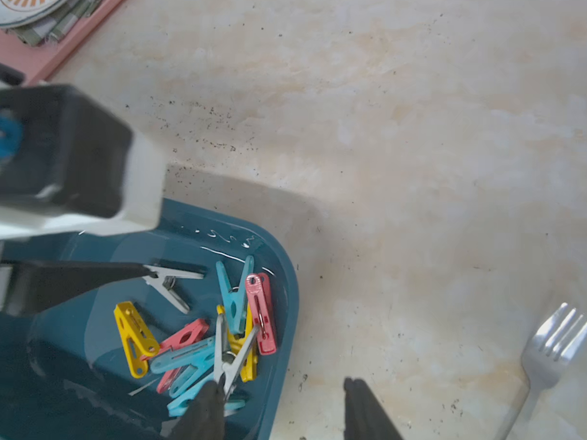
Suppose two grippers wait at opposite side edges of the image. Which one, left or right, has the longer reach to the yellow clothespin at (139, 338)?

right

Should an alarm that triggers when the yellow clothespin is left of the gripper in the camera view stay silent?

no

